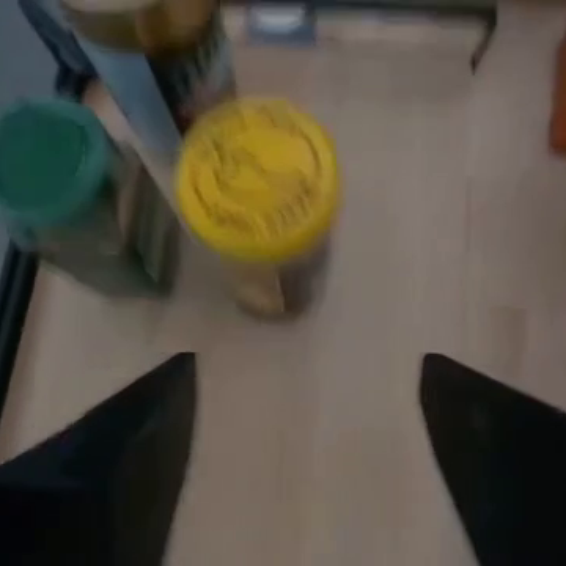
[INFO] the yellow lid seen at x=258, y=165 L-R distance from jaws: Left 0.013 m.
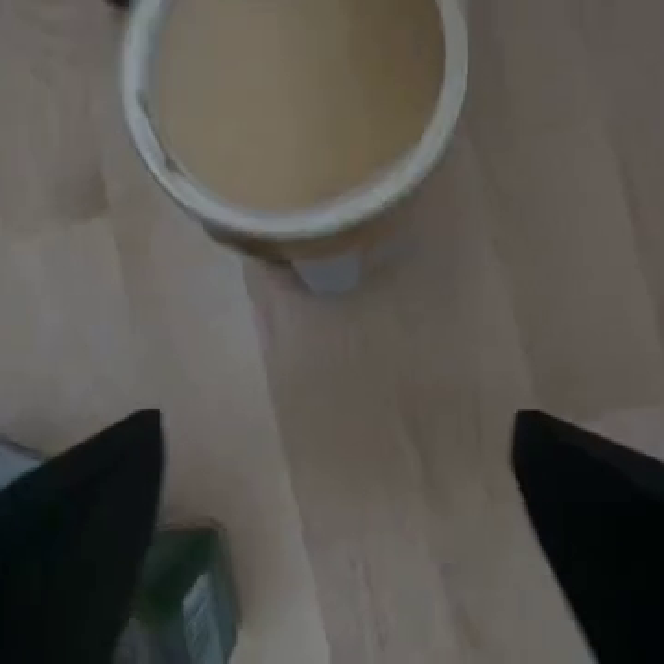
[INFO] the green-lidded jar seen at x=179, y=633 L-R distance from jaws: Left 0.035 m.
